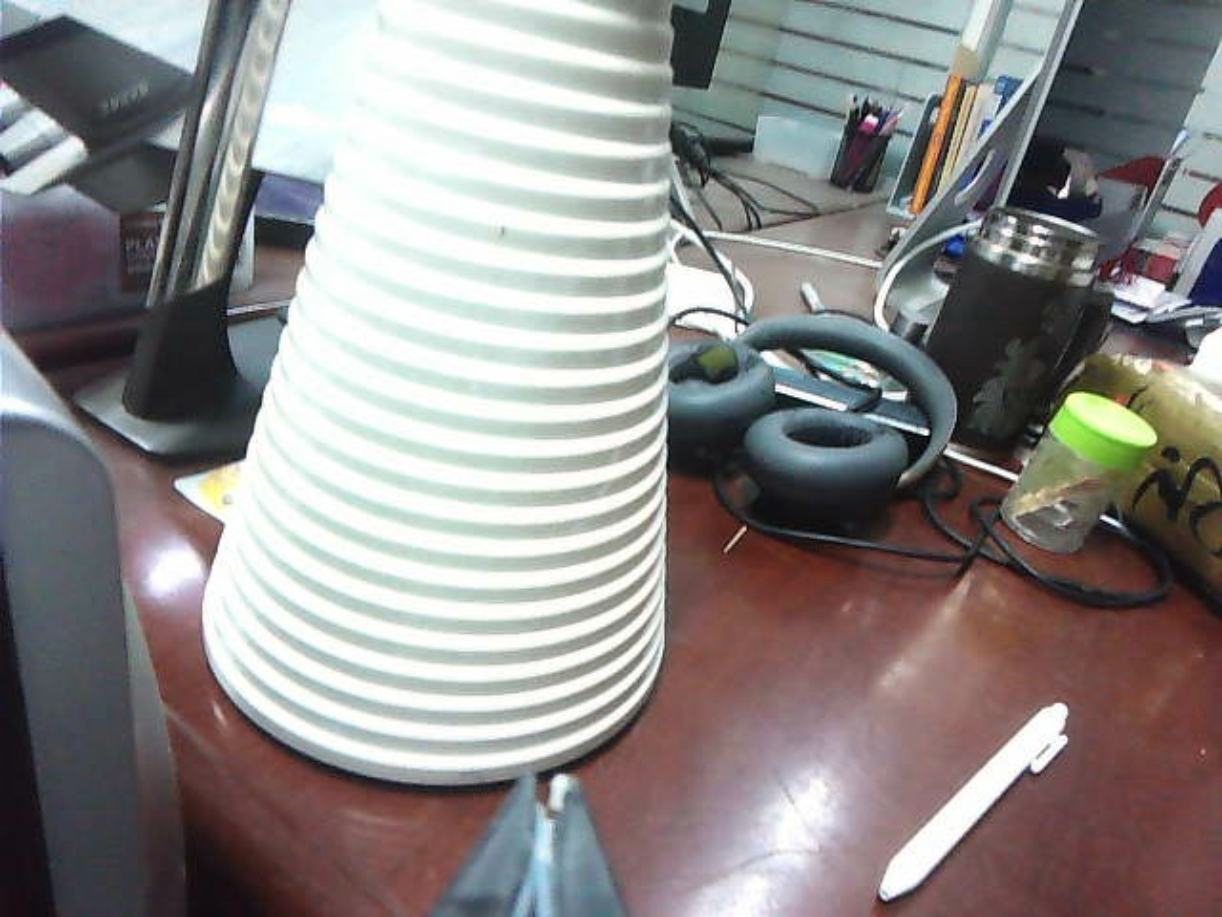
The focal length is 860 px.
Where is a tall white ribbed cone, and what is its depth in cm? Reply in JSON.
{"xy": [461, 383], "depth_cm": 23.8}
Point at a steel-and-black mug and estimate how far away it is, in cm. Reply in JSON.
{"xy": [1003, 325], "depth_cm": 55.7}
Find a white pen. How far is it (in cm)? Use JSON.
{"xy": [974, 805], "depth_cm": 30.3}
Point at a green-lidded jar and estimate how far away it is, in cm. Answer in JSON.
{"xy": [1079, 469], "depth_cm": 47.7}
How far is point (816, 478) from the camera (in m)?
0.428
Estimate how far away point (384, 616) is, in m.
0.256
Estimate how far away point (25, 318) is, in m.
0.447
